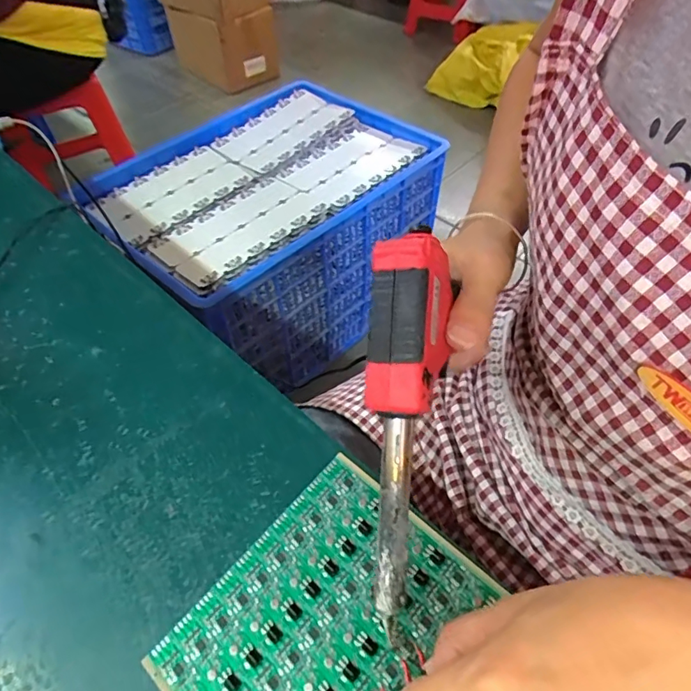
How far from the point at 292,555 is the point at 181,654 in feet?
0.22

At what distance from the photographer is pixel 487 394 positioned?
381 mm

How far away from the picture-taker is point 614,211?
202 mm

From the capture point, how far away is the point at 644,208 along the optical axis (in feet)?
0.63

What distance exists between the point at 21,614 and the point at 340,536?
16.8 centimetres

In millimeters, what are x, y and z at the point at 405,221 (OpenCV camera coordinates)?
(136, -282, 1134)

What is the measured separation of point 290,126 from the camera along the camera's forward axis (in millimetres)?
1142

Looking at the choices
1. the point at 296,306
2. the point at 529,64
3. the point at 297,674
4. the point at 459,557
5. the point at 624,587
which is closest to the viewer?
the point at 624,587

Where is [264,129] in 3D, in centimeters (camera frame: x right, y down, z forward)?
(-18.5, -49.4, 114.1)

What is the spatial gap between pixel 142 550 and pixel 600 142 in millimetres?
300

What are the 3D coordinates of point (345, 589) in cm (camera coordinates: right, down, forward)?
(0.0, 12.5, 25.5)

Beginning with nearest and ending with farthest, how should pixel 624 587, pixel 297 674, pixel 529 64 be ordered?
1. pixel 624 587
2. pixel 297 674
3. pixel 529 64

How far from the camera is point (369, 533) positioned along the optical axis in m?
0.27

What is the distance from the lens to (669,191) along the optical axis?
0.611ft

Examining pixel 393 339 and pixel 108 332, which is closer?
pixel 393 339

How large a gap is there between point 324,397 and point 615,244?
0.972 feet

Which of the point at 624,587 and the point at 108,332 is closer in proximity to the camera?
the point at 624,587

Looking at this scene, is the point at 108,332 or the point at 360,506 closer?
the point at 360,506

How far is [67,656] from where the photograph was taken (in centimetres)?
24.5

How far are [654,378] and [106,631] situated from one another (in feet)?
0.94

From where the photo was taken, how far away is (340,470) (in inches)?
11.49

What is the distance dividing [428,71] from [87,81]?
5.628ft

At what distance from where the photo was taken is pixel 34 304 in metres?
0.38
